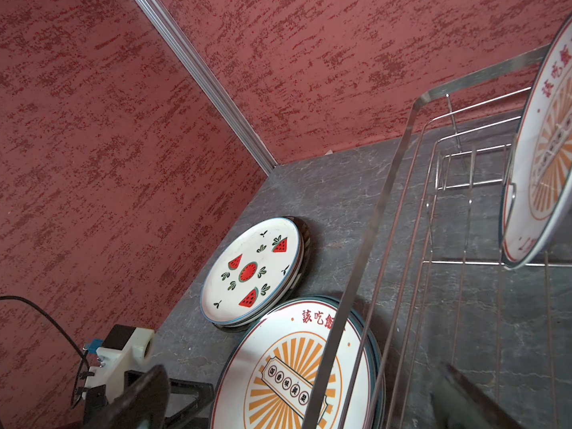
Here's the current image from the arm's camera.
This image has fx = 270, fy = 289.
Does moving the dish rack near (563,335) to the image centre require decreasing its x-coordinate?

Yes.

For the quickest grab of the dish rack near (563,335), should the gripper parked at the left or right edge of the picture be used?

Right.

